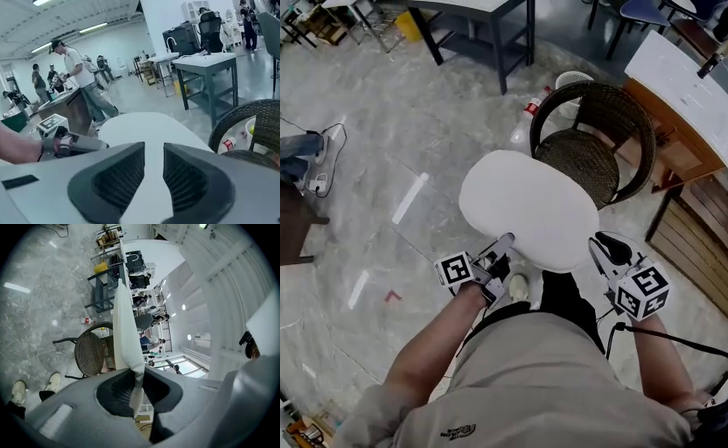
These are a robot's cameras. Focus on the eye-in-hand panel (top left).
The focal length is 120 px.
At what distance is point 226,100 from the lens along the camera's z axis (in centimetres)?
130.5

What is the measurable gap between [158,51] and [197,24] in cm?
118.6

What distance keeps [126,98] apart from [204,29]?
2.43 meters

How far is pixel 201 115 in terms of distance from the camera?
1.57m

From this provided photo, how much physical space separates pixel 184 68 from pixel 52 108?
1.78m

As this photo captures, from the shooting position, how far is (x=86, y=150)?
0.879ft

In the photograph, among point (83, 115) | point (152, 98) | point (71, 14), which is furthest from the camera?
point (71, 14)

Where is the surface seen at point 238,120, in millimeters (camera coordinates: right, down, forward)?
(533, 71, 554)

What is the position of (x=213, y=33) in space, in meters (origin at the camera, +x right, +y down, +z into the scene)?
(1.305, -1.356, 1.638)

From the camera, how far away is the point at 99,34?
4.42 meters

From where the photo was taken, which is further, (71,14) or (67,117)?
(71,14)

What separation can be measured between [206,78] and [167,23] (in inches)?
108.80

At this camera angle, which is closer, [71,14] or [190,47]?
[190,47]

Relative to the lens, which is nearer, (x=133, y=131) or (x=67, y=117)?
(x=133, y=131)

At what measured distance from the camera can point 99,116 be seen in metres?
2.33

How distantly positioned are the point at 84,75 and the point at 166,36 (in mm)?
2099

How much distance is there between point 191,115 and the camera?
167.1cm

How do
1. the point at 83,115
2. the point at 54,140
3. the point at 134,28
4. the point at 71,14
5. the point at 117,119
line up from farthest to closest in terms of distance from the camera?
the point at 134,28
the point at 71,14
the point at 83,115
the point at 117,119
the point at 54,140

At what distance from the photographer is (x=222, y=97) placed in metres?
1.36

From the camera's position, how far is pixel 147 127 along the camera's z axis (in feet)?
1.11

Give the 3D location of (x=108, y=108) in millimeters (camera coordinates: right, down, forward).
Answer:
(-558, -42, 2181)

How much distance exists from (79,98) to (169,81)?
2.03 m

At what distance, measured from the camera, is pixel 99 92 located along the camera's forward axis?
2.05 meters
